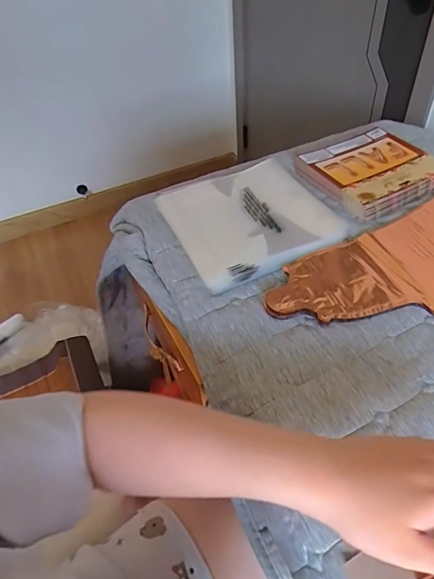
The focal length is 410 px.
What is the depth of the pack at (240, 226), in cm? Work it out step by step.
Endpoints: (190, 261), (328, 207)
True size ≈ 21.8 cm
Size in the image = √((328 − 190)² + (261 − 207)²) = 148 px
Distance from the camera = focal length × true size ÷ size in the image = 410 × 21.8 ÷ 148 = 60.4 cm
